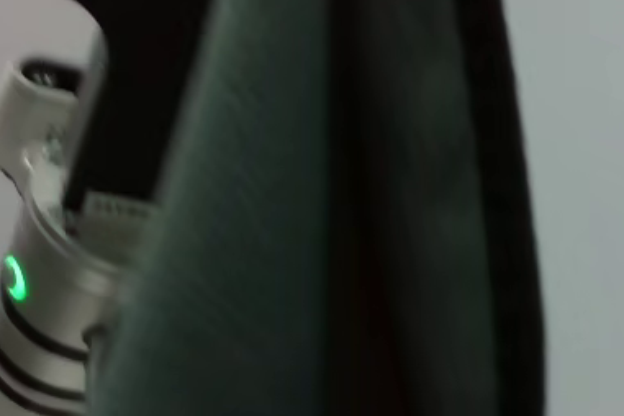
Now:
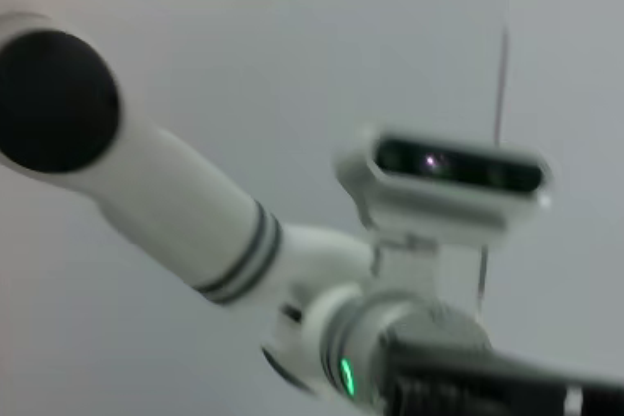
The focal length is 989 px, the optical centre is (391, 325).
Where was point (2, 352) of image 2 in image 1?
out of view
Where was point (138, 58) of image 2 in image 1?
out of view
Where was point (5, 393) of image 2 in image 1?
out of view
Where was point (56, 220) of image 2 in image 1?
out of view
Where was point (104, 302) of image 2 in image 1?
out of view
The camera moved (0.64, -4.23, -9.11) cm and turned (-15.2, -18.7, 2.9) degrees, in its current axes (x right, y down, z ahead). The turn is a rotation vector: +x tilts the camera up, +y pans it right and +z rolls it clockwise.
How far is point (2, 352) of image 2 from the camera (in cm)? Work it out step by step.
In image 1: out of view, so can't triangulate
Estimated depth ~ 80.8 cm
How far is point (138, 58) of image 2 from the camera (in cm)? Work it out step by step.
In image 1: out of view, so can't triangulate
Estimated depth ~ 74.5 cm
